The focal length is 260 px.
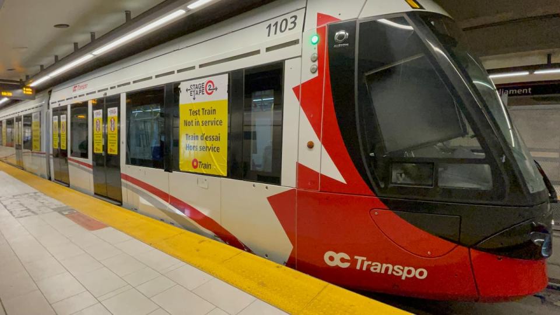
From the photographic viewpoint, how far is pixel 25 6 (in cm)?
412

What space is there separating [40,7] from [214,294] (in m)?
5.23

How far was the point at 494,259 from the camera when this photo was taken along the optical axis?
1905 mm

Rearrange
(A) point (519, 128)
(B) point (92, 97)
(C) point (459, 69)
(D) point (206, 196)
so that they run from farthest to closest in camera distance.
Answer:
(A) point (519, 128)
(B) point (92, 97)
(D) point (206, 196)
(C) point (459, 69)

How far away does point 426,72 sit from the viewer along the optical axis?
203 cm

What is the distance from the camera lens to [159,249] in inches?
123

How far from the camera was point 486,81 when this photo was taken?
2.20m

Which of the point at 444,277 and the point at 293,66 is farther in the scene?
the point at 293,66

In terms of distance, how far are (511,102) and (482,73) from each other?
776 cm

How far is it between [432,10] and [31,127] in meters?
12.7

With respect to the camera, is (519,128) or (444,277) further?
(519,128)

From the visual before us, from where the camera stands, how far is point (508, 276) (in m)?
1.91

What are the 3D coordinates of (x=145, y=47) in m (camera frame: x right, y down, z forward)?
(-2.35, -1.92, 4.55)

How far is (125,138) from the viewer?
4.72m

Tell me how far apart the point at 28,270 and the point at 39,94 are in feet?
30.1

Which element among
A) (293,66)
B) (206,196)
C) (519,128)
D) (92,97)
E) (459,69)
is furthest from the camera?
(519,128)

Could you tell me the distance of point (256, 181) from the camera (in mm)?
2848

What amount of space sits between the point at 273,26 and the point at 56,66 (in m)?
6.12

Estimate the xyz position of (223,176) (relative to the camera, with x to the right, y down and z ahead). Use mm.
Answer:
(-695, 232, 3180)

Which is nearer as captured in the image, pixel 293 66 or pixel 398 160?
pixel 398 160

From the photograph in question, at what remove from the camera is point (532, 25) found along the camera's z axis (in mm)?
4227

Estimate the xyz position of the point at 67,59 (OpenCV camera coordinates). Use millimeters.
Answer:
(-4533, -2095, 5547)

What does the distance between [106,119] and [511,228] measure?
620 centimetres
